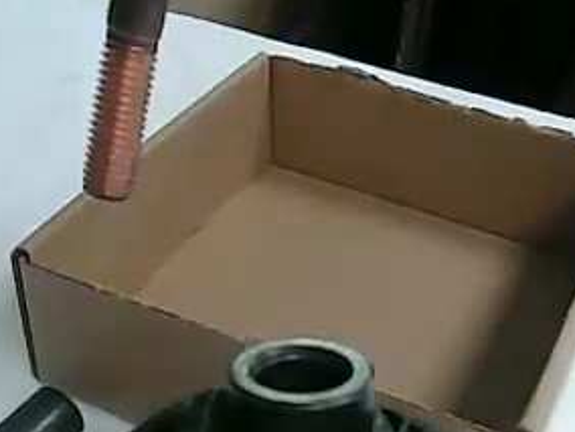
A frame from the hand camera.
Estimate depth: point (533, 252). Use centimetres.
=> It's roughly 35.7 centimetres from the lens.
Which is at less depth: point (136, 138) or point (474, 224)?
=> It looks like point (136, 138) is nearer.
Please determine how far apart point (104, 406) and the box at (359, 256) are. Use centimetres.
=> Best guess: 11.8 centimetres.
camera to the box at (359, 256) distance pls
Use centimetres.
=> The camera is 35.1 centimetres from the box at (359, 256).
Q: distance between point (533, 252) and point (361, 193)? Use centimetres.
=> roughly 7.6 centimetres
For the log: distance between point (474, 224) and point (77, 291)? Use centimetres.
=> approx 17.3 centimetres
